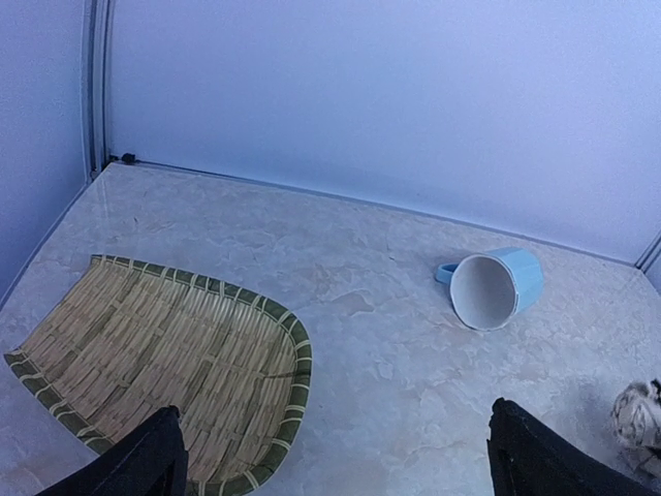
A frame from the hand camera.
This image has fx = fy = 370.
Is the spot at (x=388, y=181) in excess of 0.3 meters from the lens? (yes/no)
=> yes
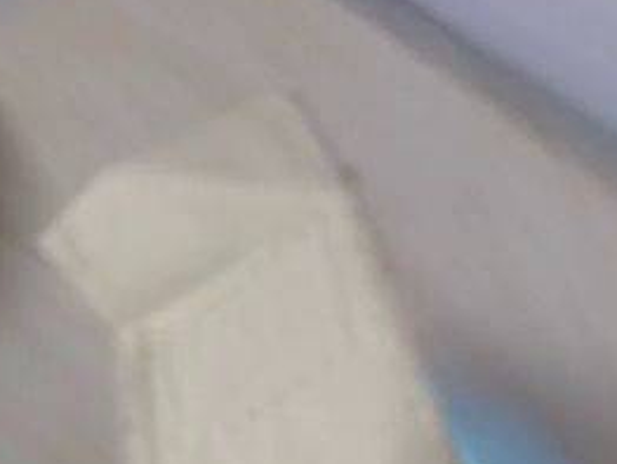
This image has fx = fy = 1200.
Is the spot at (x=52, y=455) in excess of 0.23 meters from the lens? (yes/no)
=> yes
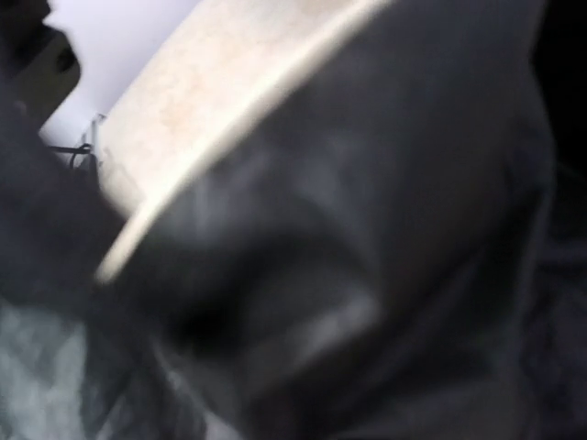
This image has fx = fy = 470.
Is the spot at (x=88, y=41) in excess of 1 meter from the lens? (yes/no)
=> no
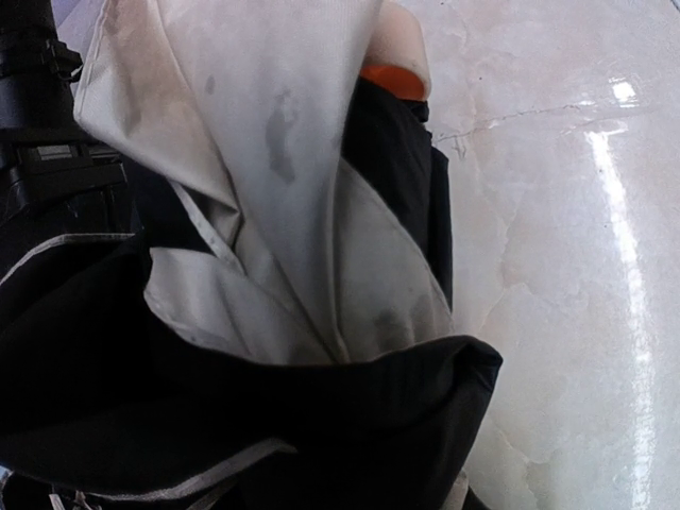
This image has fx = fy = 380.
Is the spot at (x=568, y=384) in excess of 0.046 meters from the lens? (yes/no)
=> yes
